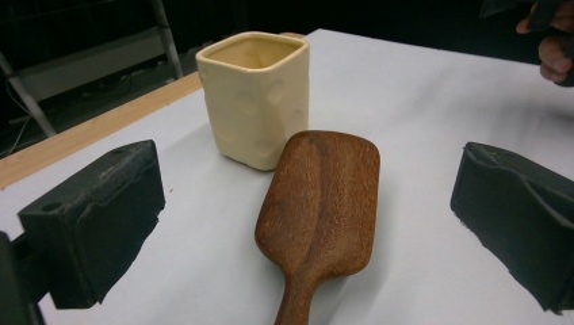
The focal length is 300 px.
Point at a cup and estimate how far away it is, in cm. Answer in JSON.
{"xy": [257, 85], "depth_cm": 23.3}
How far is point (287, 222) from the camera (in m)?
0.204
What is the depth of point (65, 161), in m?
0.326
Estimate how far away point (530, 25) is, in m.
0.301
